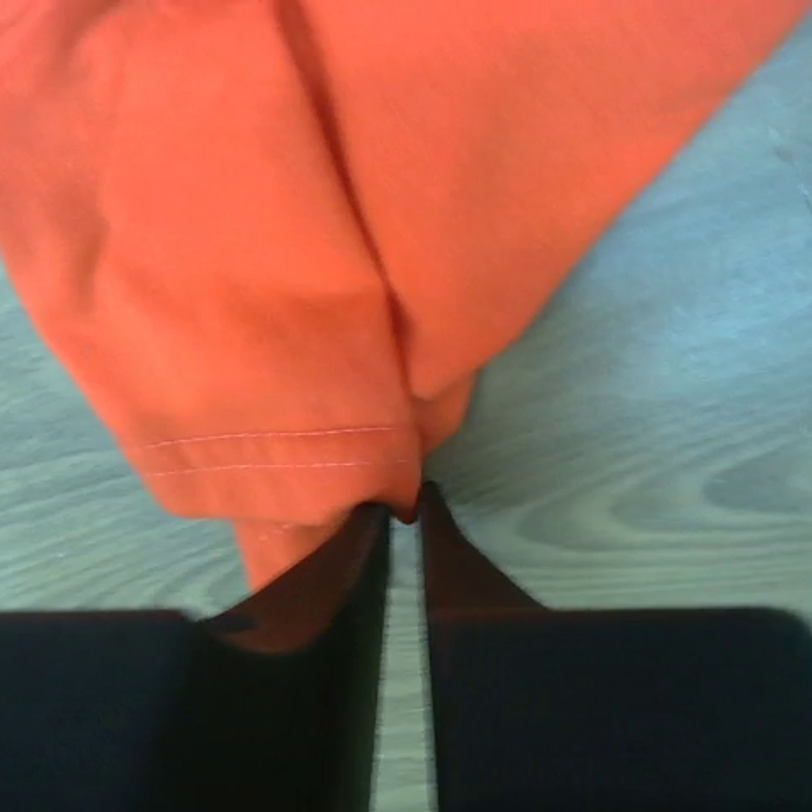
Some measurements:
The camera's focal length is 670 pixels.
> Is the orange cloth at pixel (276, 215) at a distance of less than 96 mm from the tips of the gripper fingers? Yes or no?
Yes.
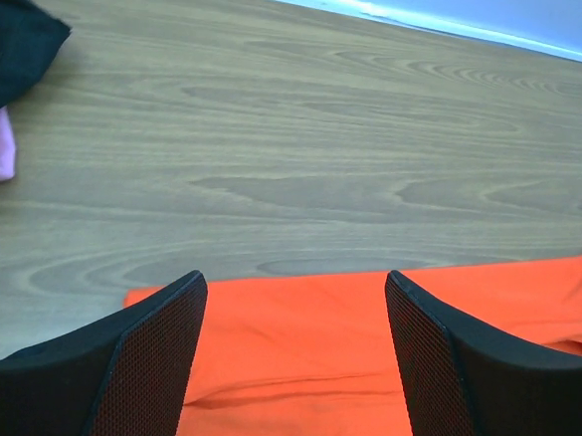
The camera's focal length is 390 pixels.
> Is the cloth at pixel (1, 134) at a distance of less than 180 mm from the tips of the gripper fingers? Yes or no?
No.
